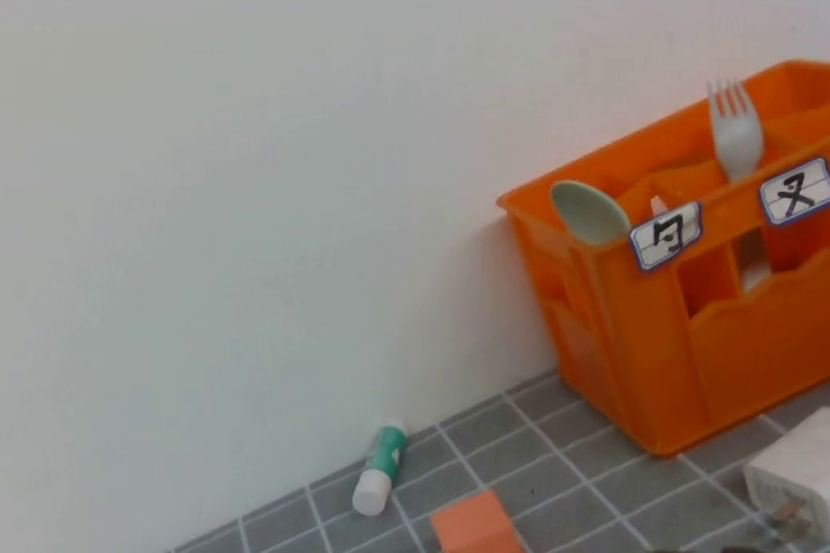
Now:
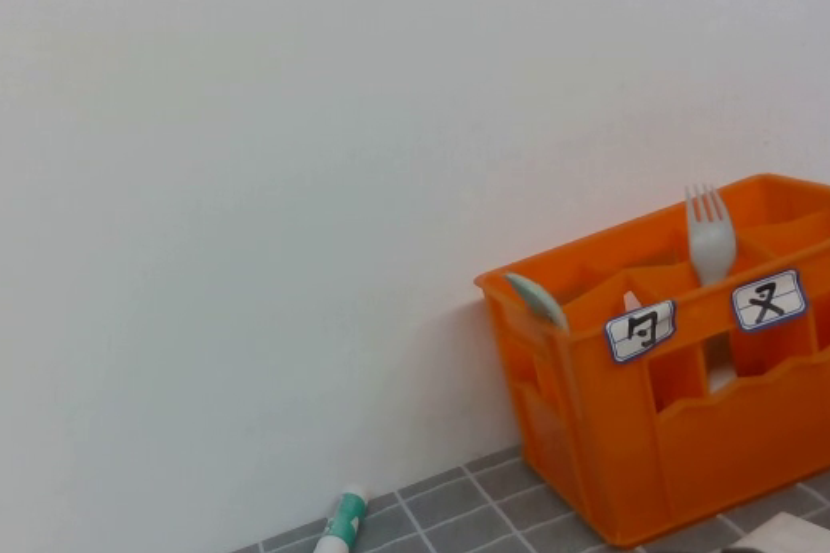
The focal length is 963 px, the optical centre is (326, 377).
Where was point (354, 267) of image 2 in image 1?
[372, 199]
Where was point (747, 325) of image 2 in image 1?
[777, 219]
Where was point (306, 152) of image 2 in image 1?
[312, 85]
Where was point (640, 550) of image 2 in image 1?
[682, 458]
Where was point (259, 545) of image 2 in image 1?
[305, 488]
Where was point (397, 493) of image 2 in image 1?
[437, 424]
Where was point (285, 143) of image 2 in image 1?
[290, 78]
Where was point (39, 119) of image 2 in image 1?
[41, 78]
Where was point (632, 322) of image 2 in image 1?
[657, 227]
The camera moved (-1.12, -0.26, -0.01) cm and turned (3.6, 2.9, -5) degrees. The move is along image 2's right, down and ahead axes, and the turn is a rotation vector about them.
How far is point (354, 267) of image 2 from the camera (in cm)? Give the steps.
Same point in image 1: (372, 199)
Lens distortion: small
Without the rotation = (372, 199) rotated by (-3.6, -2.9, 5) degrees = (336, 264)
Parallax in x = 336 - 354 = -18 px
Pixels from centre = 336 - 326 = 10 px
Depth = (focal length * move right - pixels from centre * move ahead) / parallax = (963 * (-1.12) - 10 * (-0.01)) / (-18) = (-1078.56 - (-0.1)) / (-18) = -1078.46 / (-18) = 59.9 cm
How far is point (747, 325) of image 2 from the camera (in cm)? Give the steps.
Same point in image 1: (777, 219)
Lens distortion: small
Without the rotation = (777, 219) rotated by (-3.6, -2.9, 5) degrees = (725, 320)
Parallax in x = 725 - 747 = -22 px
Pixels from centre = 725 - 326 = 399 px
Depth = (focal length * move right - pixels from centre * move ahead) / parallax = (963 * (-1.12) - 399 * (-0.01)) / (-22) = (-1078.56 - (-3.99)) / (-22) = -1074.57 / (-22) = 48.8 cm
